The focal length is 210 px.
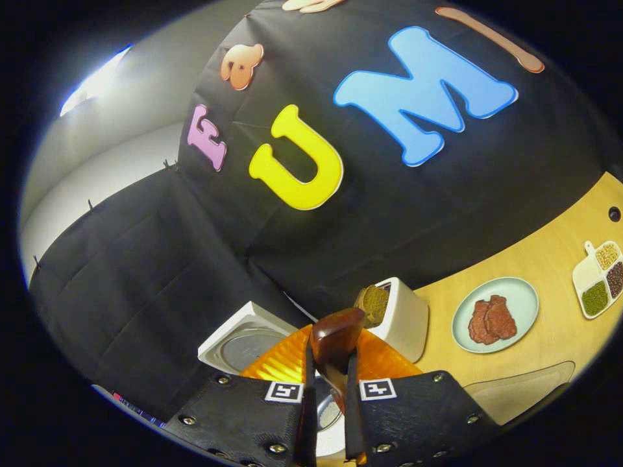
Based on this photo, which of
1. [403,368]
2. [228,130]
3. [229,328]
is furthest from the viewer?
[228,130]

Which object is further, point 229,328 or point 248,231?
point 248,231

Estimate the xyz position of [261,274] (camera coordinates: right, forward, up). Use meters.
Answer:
(-0.275, 1.090, -0.247)

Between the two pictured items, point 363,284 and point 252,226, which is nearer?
point 363,284

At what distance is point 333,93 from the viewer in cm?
41.0

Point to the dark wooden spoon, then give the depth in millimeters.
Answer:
[335, 340], 92 millimeters

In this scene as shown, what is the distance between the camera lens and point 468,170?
0.350 metres

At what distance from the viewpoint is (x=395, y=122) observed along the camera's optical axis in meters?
0.382

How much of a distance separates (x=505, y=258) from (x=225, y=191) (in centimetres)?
109.7

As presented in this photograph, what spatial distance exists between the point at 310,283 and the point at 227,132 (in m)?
0.815

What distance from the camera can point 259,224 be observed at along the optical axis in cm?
88.0

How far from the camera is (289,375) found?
0.076 meters

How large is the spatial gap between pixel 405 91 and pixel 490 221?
16.09 inches

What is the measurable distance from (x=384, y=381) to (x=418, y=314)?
45.2 centimetres

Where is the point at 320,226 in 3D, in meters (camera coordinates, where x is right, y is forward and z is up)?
(0.029, 0.700, 0.028)

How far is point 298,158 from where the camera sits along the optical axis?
0.591 meters

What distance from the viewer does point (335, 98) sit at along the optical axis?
0.418m

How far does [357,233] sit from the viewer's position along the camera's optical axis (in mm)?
636
